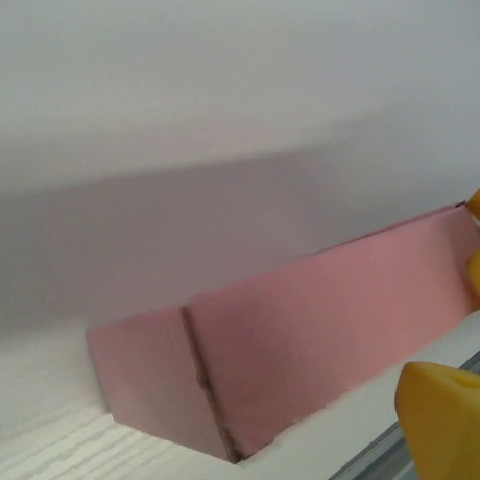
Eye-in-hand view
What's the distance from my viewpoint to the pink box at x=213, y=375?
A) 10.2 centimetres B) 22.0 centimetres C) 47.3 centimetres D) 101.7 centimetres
A) 10.2 centimetres
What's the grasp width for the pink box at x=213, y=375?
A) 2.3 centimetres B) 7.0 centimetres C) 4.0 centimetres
C) 4.0 centimetres
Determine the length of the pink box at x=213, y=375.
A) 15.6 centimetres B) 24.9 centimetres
A) 15.6 centimetres
